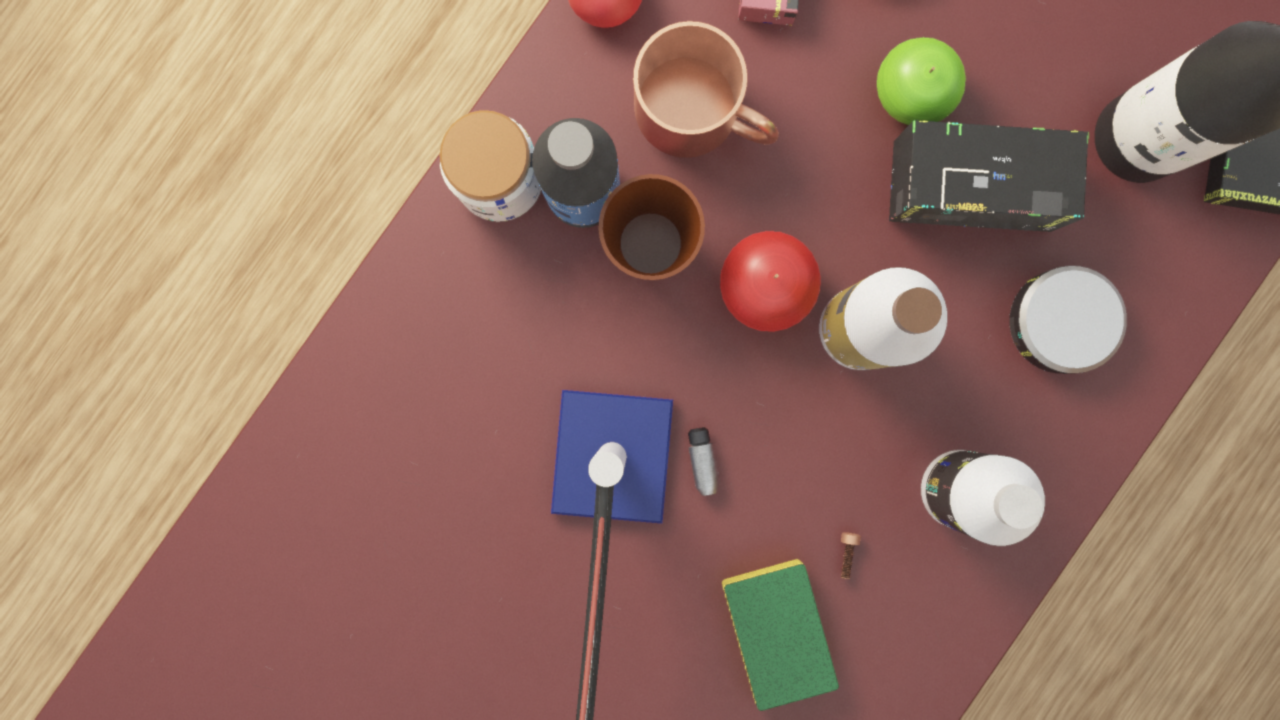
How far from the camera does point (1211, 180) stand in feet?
3.22

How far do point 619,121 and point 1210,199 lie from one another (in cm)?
48.4

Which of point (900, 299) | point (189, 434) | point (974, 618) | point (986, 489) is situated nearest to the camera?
point (900, 299)

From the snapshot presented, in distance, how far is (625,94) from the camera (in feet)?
3.26

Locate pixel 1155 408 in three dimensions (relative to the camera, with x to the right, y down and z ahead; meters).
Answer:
(0.421, 0.040, 0.986)

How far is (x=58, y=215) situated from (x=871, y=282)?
122.5cm

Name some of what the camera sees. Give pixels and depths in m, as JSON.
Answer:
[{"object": "bottle", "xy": [884, 321], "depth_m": 0.812}, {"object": "plug", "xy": [703, 461], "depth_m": 0.965}]

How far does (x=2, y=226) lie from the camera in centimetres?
161.4

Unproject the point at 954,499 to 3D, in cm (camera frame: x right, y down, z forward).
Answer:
(22.9, 10.2, 88.0)

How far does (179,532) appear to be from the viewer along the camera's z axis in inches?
38.72

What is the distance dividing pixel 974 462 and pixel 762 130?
11.60 inches

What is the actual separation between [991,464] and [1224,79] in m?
0.30

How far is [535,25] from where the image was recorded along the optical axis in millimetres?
996

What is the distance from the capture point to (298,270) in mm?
1612

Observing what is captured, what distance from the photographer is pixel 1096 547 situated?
1.60m

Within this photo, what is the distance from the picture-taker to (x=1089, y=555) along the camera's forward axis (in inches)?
62.98

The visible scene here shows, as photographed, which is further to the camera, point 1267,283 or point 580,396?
point 1267,283

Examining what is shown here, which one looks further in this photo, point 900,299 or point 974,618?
point 974,618
